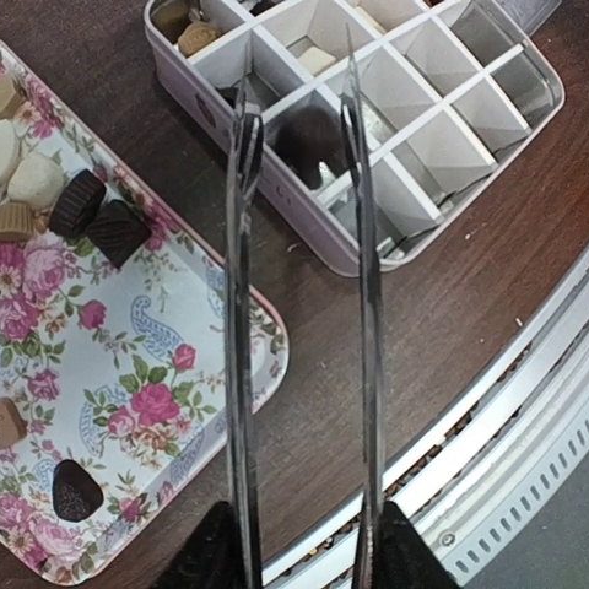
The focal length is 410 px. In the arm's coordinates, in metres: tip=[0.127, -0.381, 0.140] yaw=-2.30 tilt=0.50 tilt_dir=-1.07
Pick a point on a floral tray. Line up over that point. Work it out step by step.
Floral tray: at (106, 355)
Where the gripper would land: (261, 411)
Error right in the picture ≈ -0.084 m
Error up in the picture ≈ 0.031 m
Picture right, in the arm's axes = (cos(yaw), sin(yaw)) = (cos(-2.30), sin(-2.30)) = (-0.666, -0.746)
Picture up, in the arm's axes = (-sin(yaw), cos(yaw)) = (0.746, -0.666)
Move = error right * picture right + error up * picture up = -0.084 * (-0.666, -0.746) + 0.031 * (0.746, -0.666) = (0.079, 0.042) m
Goal = tip + move = (0.127, -0.381) + (0.079, 0.042) = (0.206, -0.339) m
Distance to move = sqrt(0.079^2 + 0.042^2) = 0.089 m
Lined up to begin with (within 0.02 m)? 0.089 >= 0.02, so no
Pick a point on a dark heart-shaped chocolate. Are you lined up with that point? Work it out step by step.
Dark heart-shaped chocolate: at (77, 496)
Where the gripper would land: (261, 411)
Error right in the picture ≈ -0.102 m
Error up in the picture ≈ -0.045 m
Picture right, in the arm's axes = (cos(yaw), sin(yaw)) = (cos(-2.30), sin(-2.30)) = (-0.666, -0.746)
Picture up, in the arm's axes = (-sin(yaw), cos(yaw)) = (0.746, -0.666)
Move = error right * picture right + error up * picture up = -0.102 * (-0.666, -0.746) + (-0.045) * (0.746, -0.666) = (0.034, 0.106) m
Goal = tip + move = (0.127, -0.381) + (0.034, 0.106) = (0.161, -0.275) m
Distance to move = sqrt(0.034^2 + 0.106^2) = 0.111 m
Lined up (within 0.02 m)? 0.111 >= 0.02, so no
